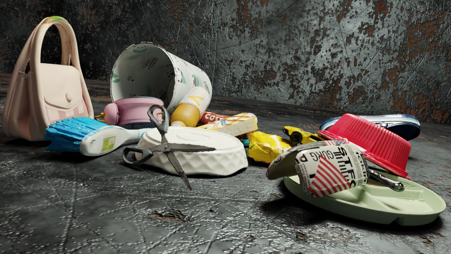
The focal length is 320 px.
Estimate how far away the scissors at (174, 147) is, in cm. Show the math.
Opposite edges: (124, 148), (191, 188)
Physical size across the view ~ 12.1 cm
Size in pixels = sqrt((191 - 124)**2 + (188 - 148)**2) = 78 px
Depth = focal length * physical size / size in pixels = 320 * 12.1 / 78 = 49.6 cm
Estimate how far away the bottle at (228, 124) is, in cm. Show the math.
Opposite edges: (198, 127), (253, 113)
Physical size across the view ~ 14.8 cm
Size in pixels = sqrt((253 - 198)**2 + (127 - 113)**2) = 57 px
Depth = focal length * physical size / size in pixels = 320 * 14.8 / 57 = 83.1 cm
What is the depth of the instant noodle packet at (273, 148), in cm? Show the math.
Opposite edges: (249, 135), (295, 145)
Physical size across the view ~ 9.5 cm
Size in pixels = sqrt((295 - 249)**2 + (145 - 135)**2) = 47 px
Depth = focal length * physical size / size in pixels = 320 * 9.5 / 47 = 64.7 cm
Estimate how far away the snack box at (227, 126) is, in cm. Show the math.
Opposite edges: (200, 128), (252, 113)
Physical size across the view ~ 12.3 cm
Size in pixels = sqrt((252 - 200)**2 + (128 - 113)**2) = 54 px
Depth = focal length * physical size / size in pixels = 320 * 12.3 / 54 = 72.9 cm
